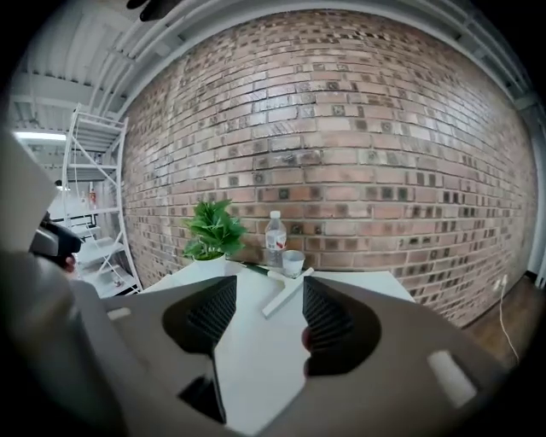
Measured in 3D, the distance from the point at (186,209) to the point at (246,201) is 34.5 centimeters.
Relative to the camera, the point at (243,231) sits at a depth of 40.4 centimeters.
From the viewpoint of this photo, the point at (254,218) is 48.3 centimeters away.
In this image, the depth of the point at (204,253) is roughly 37.7 centimeters.
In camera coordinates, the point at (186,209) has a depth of 57.4 centimeters.
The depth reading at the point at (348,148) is 36.1 centimeters.
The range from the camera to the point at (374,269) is 38.5 centimeters.
